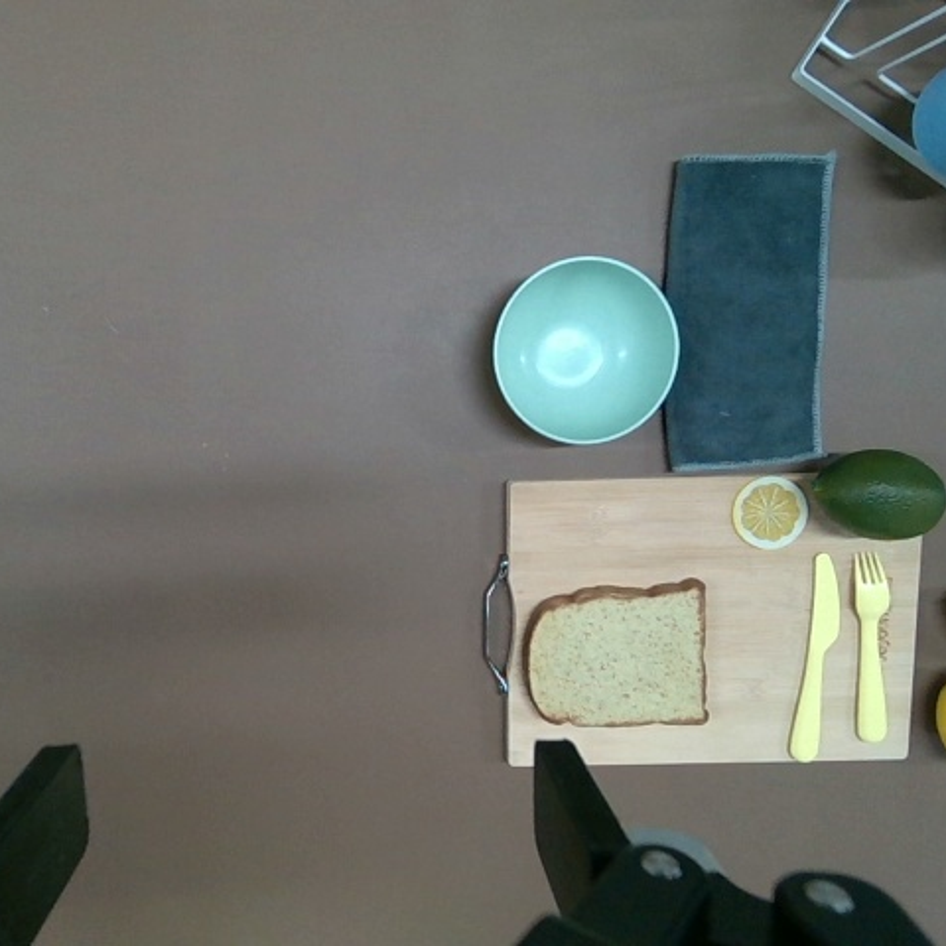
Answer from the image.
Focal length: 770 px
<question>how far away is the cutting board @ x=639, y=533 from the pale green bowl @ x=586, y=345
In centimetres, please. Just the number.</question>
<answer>15.4</answer>
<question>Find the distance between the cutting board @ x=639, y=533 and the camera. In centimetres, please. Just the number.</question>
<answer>60.1</answer>
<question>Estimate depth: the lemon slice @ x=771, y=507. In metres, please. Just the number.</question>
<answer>0.595</answer>
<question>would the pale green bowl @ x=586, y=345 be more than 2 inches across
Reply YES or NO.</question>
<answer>YES</answer>
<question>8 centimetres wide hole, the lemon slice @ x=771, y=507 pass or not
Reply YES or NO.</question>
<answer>YES</answer>
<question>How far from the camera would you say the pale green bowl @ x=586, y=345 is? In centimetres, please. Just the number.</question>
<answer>58.0</answer>
